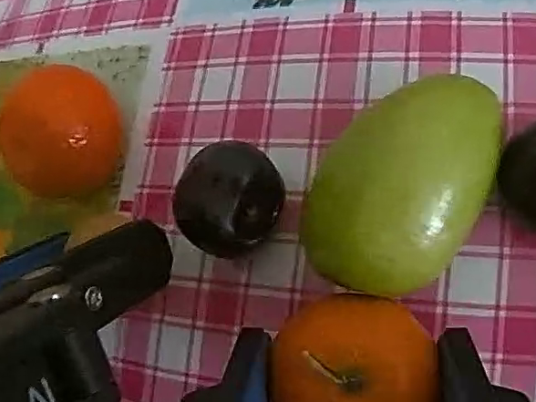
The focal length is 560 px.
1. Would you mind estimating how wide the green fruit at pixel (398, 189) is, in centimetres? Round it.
3
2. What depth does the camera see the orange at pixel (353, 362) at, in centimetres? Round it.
11
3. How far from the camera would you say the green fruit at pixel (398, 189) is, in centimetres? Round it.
11
